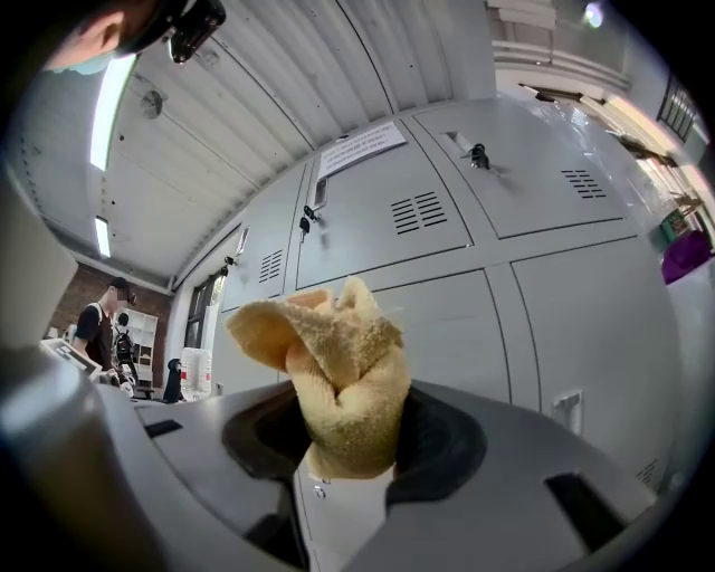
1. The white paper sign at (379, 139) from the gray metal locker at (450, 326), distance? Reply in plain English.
A string stretched from the white paper sign at (379, 139) to the gray metal locker at (450, 326) would measure 42.3 centimetres.
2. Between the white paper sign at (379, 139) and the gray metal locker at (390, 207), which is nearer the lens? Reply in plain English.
Between the gray metal locker at (390, 207) and the white paper sign at (379, 139), the one that comes first in depth is the gray metal locker.
